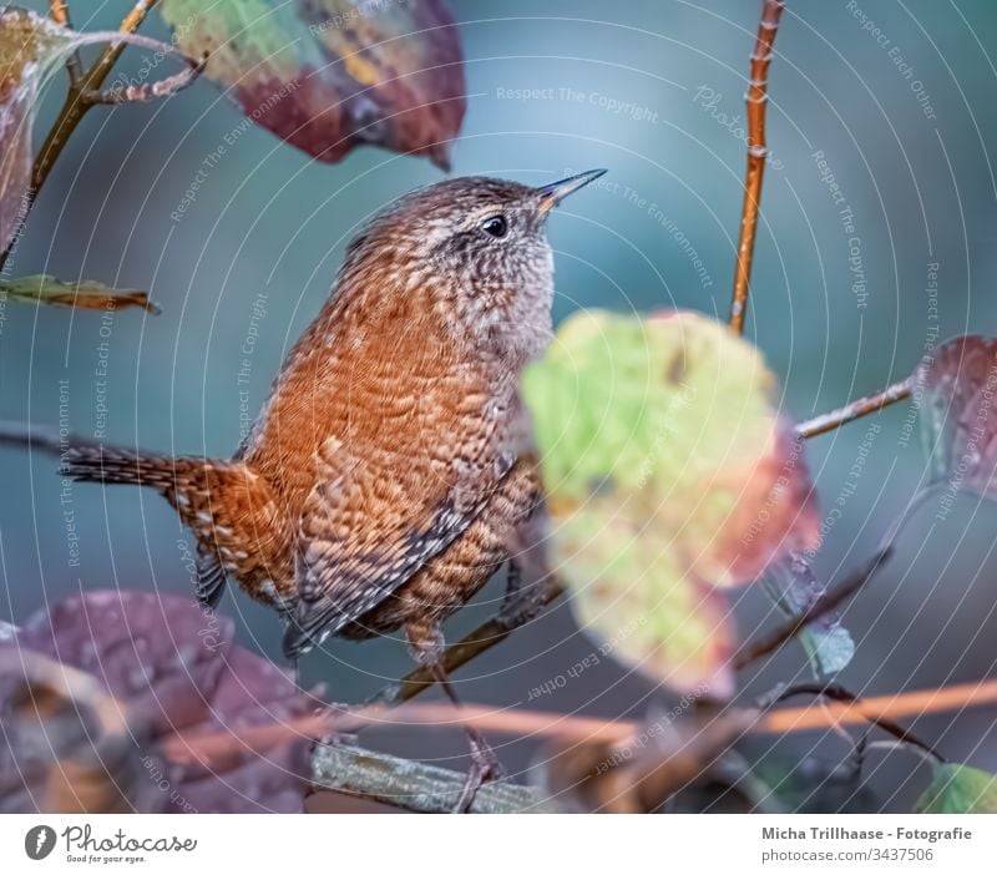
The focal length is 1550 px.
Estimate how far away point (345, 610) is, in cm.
21.6
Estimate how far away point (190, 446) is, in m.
0.217
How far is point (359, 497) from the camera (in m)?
0.216
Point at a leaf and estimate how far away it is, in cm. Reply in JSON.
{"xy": [666, 484], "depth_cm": 21.9}
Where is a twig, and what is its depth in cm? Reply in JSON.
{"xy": [411, 784], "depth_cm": 22.3}
